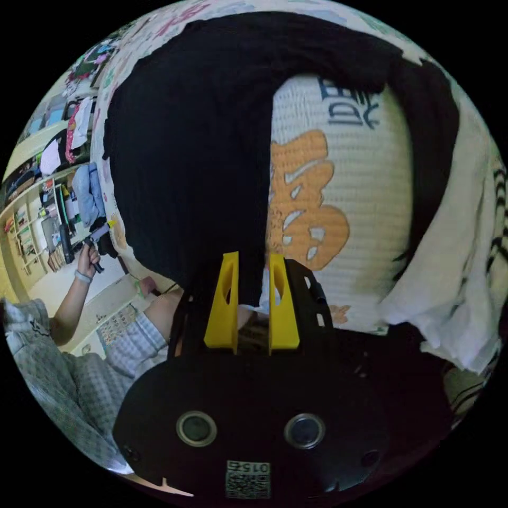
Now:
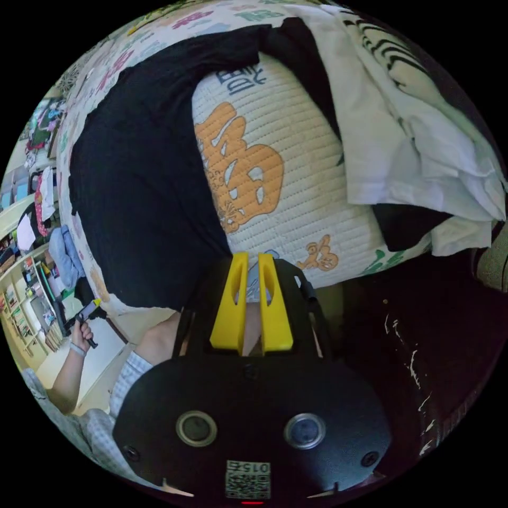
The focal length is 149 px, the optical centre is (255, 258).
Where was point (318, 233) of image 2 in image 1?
[342, 302]
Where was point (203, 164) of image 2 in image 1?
[268, 196]
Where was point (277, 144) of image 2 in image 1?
[353, 217]
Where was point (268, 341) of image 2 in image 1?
moved
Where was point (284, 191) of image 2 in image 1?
[335, 261]
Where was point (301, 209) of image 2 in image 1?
[340, 281]
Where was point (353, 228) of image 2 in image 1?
[371, 309]
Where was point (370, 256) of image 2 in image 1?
[372, 328]
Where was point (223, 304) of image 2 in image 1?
moved
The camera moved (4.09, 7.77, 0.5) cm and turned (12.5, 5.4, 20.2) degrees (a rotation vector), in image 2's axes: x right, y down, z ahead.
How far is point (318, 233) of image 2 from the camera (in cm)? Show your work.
Same point in image 1: (342, 302)
Lens distortion: too large to triangulate
Depth ≈ 15.5 cm
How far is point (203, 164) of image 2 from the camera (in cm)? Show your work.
Same point in image 1: (268, 196)
Lens distortion: too large to triangulate
Depth ≈ 14.3 cm
